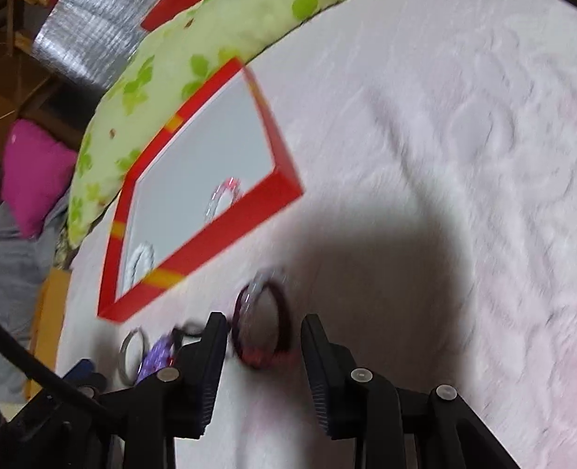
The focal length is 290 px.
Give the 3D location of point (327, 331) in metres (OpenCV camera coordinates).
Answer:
(0.020, 0.049, 0.141)

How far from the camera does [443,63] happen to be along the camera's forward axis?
0.167 meters

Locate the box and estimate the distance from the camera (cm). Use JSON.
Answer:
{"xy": [219, 238], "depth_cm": 20.3}

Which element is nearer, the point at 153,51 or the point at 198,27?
the point at 198,27

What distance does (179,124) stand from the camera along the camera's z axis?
0.383m

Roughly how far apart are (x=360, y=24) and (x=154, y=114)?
35.2cm

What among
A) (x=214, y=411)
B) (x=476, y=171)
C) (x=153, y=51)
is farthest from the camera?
(x=153, y=51)

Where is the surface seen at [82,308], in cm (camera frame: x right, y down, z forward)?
(-36.3, 12.9, 40.2)

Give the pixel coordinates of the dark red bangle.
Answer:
(263, 325)

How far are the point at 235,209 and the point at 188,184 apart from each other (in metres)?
0.138

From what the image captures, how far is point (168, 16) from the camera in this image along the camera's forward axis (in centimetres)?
65.3

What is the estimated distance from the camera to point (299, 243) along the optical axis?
0.579 feet

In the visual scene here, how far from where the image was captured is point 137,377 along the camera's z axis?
0.737ft

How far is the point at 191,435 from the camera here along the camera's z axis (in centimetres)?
6.4

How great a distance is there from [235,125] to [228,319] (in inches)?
7.86

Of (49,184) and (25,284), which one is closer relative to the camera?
(25,284)

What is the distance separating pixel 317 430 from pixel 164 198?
0.976 ft

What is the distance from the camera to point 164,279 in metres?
0.227

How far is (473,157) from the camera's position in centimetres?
13.0
